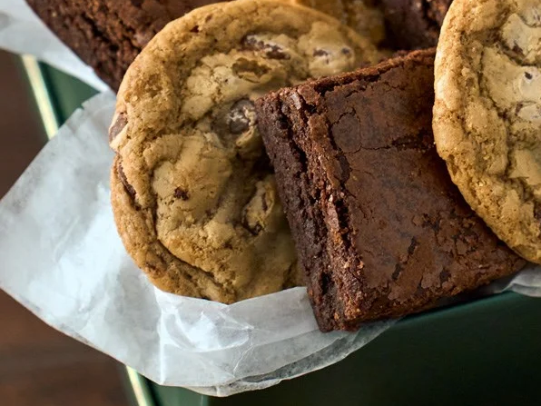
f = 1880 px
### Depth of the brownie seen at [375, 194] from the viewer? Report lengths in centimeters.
45.2

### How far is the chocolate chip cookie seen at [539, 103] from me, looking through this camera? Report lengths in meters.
0.467

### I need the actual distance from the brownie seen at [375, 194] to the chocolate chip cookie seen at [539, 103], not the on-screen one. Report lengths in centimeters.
4.8

